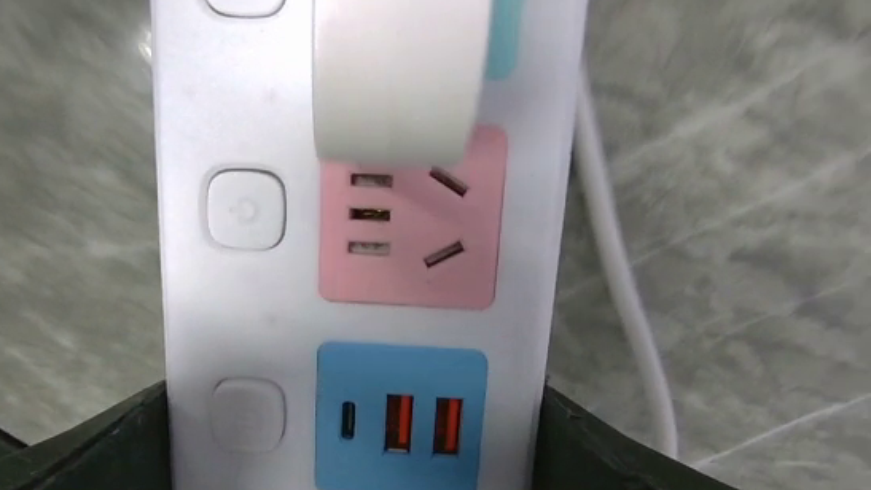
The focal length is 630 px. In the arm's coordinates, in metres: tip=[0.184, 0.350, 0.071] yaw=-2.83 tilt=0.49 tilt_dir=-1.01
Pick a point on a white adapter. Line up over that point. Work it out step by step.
White adapter: at (359, 298)
Going straight down, the gripper lands at: (351, 397)
Offset right in the picture: about 0.005 m
Offset up in the picture: about 0.033 m
Picture right, in the arm's axes = (cos(yaw), sin(yaw)) = (cos(-2.83), sin(-2.83)) = (-0.952, -0.307)
Picture up, in the arm's axes = (-sin(yaw), cos(yaw)) = (0.307, -0.952)
Move = offset right * picture right + offset up * picture up = 0.005 * (-0.952, -0.307) + 0.033 * (0.307, -0.952) = (0.005, -0.033) m
Target = tip + move = (0.184, 0.350) + (0.005, -0.033) = (0.189, 0.317) m
Distance to move = sqrt(0.005^2 + (-0.033)^2) = 0.033 m
Lined up before moving (within 0.02 m)? 0.033 >= 0.02, so no
